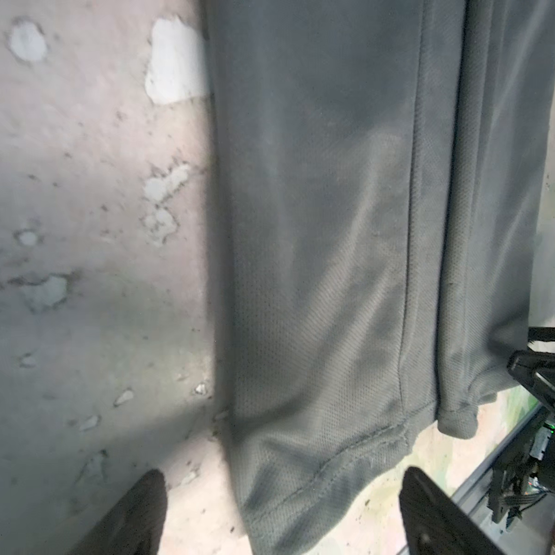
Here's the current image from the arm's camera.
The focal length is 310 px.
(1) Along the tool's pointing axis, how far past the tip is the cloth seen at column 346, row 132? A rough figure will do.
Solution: 5 centimetres
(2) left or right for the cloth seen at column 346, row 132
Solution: right
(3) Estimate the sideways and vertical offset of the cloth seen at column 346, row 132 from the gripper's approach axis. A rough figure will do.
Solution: right by 2 centimetres, up by 9 centimetres
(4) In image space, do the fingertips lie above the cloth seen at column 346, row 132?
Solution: no
